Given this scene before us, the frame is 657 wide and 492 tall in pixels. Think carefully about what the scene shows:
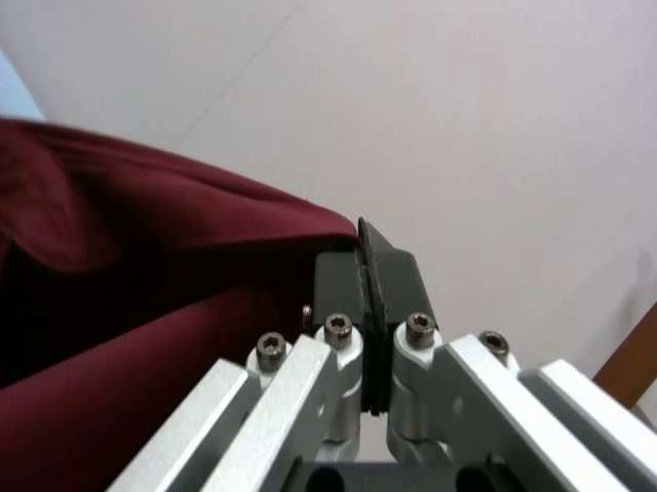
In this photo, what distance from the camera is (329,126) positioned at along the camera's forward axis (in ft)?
1.972

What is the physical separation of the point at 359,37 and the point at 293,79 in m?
0.133

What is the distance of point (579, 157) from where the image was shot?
60.3cm

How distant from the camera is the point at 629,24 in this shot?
60.6 centimetres

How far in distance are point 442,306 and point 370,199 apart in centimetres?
19.4

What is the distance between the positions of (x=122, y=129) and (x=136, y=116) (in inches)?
1.22

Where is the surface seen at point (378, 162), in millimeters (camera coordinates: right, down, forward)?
(96, -114, 603)

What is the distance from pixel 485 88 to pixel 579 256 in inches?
11.36

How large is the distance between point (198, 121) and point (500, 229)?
0.561 meters

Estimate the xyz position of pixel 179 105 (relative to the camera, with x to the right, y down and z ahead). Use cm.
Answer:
(-26.2, -19.1, 59.7)

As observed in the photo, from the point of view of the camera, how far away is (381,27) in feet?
1.964

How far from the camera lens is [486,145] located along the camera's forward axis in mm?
599

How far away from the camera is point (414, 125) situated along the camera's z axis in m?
0.600

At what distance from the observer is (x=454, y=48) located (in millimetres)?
599

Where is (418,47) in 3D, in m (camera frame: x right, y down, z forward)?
(0.168, -0.269, 0.599)

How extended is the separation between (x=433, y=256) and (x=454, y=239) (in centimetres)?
4.4

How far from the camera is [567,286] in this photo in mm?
602

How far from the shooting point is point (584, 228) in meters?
0.606
